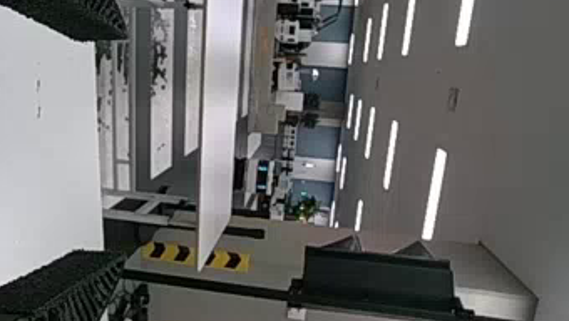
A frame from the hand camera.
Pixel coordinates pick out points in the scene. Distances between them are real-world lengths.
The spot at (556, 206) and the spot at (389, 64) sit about 5.34 m from each other.
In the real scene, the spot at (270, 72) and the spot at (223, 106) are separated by 5.74 m, point to point.
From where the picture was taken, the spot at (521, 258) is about 2.67 m away.
